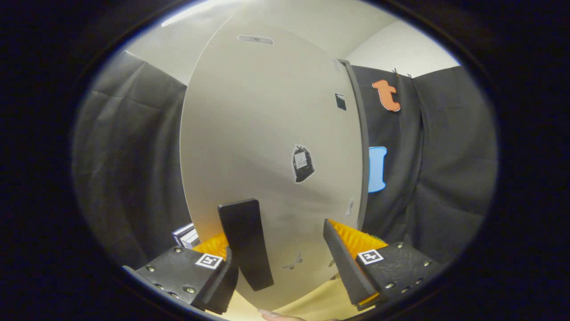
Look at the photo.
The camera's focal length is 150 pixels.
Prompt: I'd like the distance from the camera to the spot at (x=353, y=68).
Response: The spot at (x=353, y=68) sits about 64.1 centimetres away.

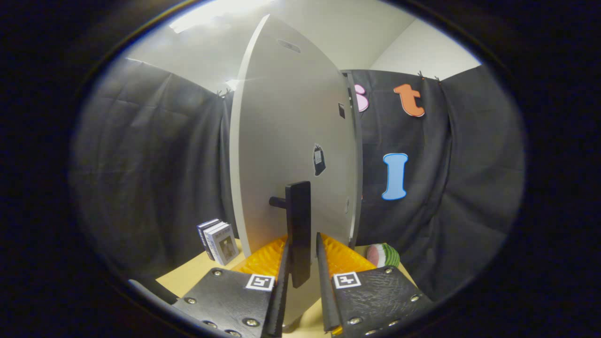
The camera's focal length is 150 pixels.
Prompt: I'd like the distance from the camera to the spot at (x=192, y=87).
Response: The spot at (x=192, y=87) sits about 66.8 centimetres away.

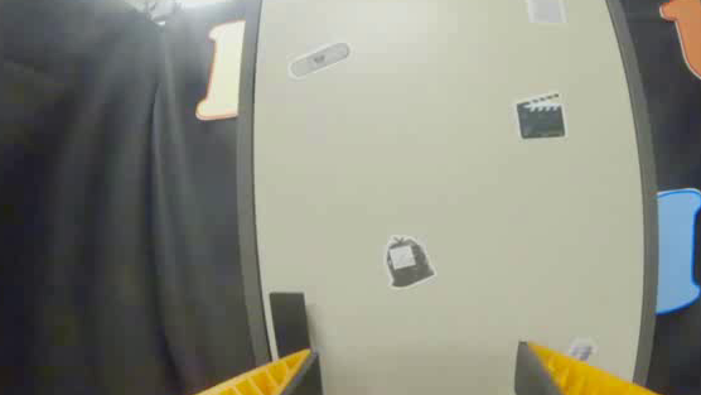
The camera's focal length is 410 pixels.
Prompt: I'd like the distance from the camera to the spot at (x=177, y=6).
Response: The spot at (x=177, y=6) sits about 106.2 centimetres away.

